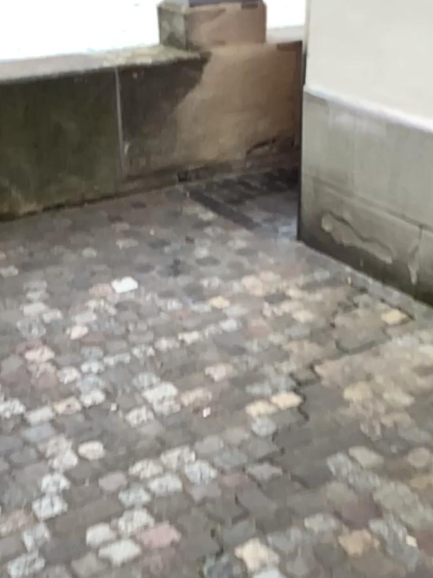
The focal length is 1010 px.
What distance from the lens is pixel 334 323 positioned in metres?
3.67

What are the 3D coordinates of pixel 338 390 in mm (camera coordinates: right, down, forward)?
(392, 324, 3213)

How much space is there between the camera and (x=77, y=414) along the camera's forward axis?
3166 mm

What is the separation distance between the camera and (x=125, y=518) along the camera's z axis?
265 centimetres

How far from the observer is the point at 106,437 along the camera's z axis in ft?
9.94

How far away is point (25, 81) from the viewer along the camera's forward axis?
4.83m

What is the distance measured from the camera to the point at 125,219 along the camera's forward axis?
480 centimetres

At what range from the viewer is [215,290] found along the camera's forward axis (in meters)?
3.98

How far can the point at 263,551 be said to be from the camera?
8.14ft

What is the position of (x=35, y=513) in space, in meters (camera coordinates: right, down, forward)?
(-0.48, 0.60, 2.69)

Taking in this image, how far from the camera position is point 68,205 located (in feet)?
16.4
